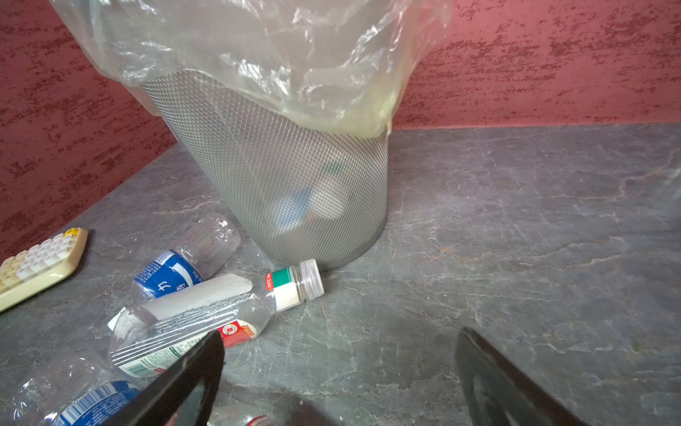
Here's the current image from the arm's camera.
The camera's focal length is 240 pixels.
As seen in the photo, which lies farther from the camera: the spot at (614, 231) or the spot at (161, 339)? The spot at (614, 231).
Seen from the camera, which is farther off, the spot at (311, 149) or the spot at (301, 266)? The spot at (301, 266).
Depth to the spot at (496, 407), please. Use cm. 7.7 centimetres.
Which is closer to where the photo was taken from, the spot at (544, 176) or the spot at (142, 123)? The spot at (544, 176).
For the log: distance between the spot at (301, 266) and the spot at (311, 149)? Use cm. 12.6 centimetres.
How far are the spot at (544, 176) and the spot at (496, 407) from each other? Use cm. 38.6 centimetres.
